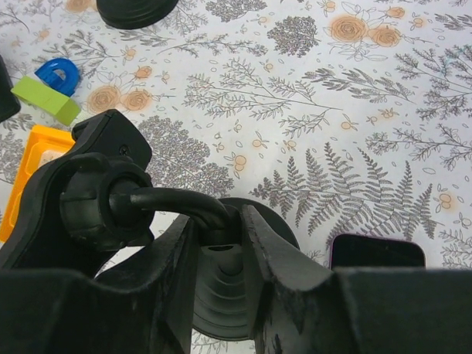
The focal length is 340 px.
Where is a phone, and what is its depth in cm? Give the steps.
Location: (358, 250)
Endpoints: (331, 251), (422, 250)
Size in the image = sqrt((422 - 331)**2 + (251 - 250)**2) = 91 px
Real size ~ 6.9 cm
Distance = focal length * real size / size in the image = 340 * 6.9 / 91 = 25.8 cm
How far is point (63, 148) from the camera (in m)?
0.357
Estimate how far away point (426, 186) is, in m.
0.291
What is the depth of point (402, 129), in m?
0.316
